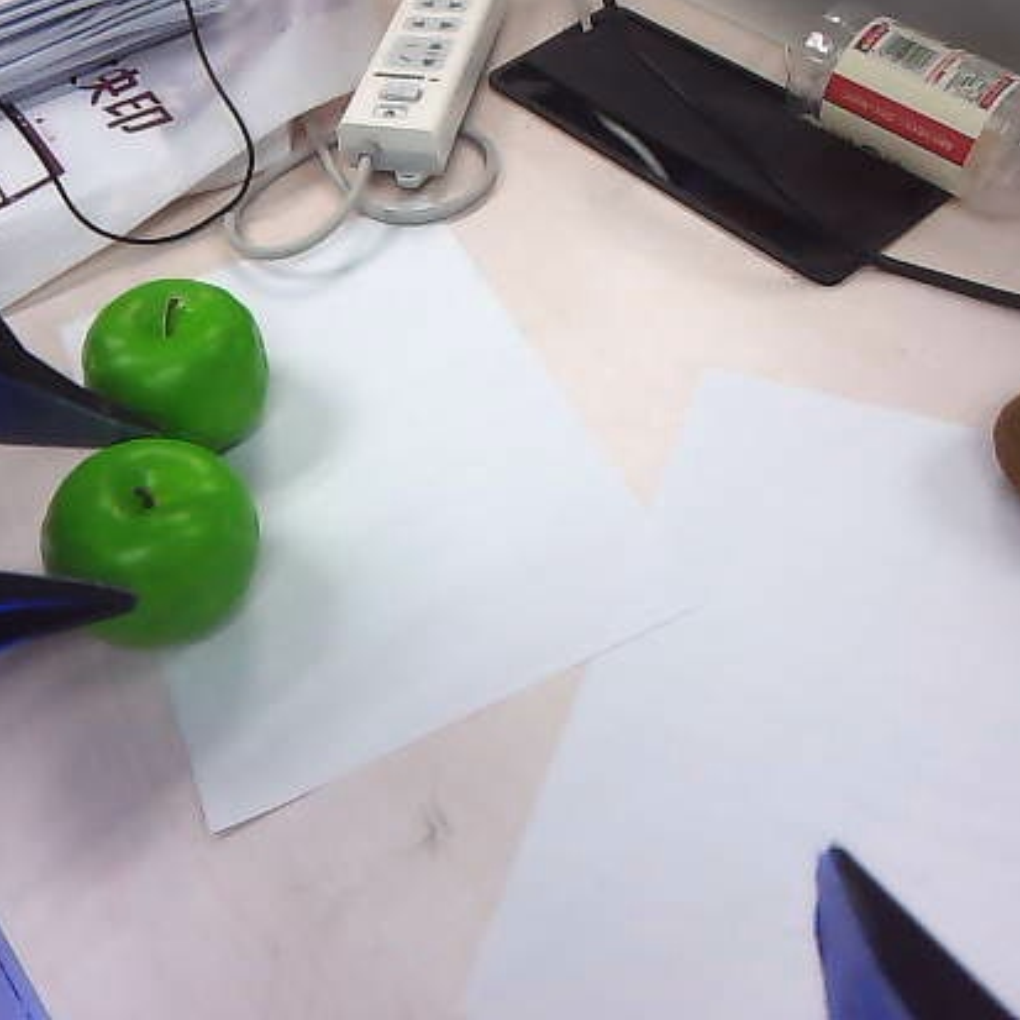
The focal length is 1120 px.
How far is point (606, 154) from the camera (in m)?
0.640
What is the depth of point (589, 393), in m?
0.531
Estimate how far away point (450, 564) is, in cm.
47.9
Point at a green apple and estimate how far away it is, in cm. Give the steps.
Position in the image: (151, 519)
Edge pixels: (92, 457), (218, 622)
Apparent size = √((218 − 92)² + (622 − 457)²) = 208 px
True size ≈ 8.1 cm
Distance from the camera = focal length × true size ÷ apparent size = 1120 × 8.1 ÷ 208 = 43.6 cm
